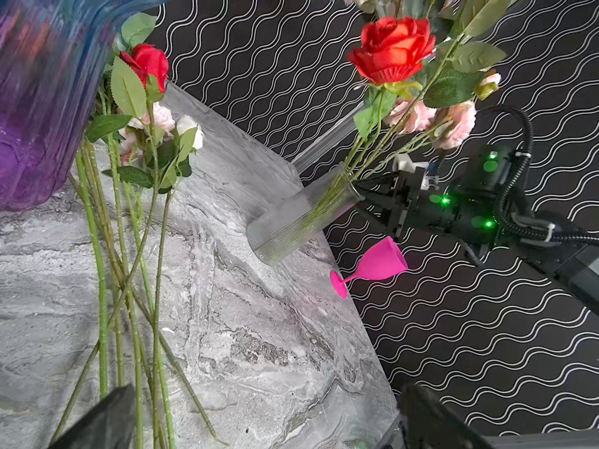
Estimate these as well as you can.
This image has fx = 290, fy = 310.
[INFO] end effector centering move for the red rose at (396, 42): Right: 13.9 cm; up: 12.8 cm.
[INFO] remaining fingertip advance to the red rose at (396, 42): 30.2 cm.
